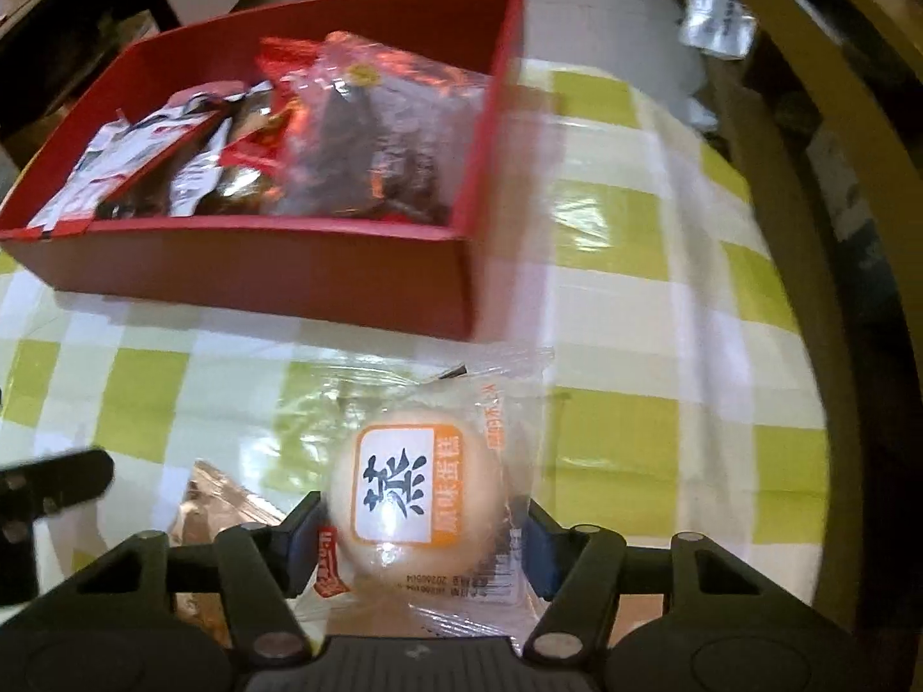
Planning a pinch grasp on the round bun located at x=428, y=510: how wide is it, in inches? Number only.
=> 1.9
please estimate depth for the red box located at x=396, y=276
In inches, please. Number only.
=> 6.0
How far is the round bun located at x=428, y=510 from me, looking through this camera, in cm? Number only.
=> 12.1
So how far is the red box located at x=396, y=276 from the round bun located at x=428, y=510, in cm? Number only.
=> 7.6
